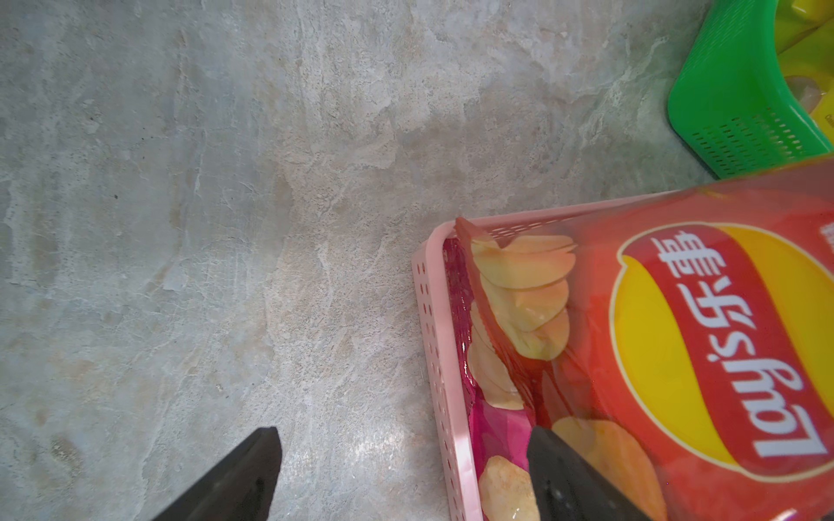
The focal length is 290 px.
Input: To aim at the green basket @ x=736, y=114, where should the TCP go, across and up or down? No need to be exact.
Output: Right: 31 cm, up: 9 cm.
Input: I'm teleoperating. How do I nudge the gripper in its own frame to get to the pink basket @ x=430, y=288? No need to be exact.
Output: Right: 1 cm, up: 0 cm, forward: 9 cm.
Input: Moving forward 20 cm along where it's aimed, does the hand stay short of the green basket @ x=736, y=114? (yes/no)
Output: Yes.
